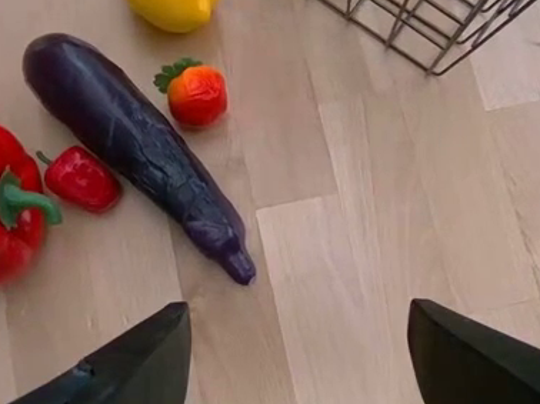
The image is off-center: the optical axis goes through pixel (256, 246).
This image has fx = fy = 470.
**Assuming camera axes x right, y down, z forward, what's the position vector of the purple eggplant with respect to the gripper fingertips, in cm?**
[-7.0, -7.1, 11.9]

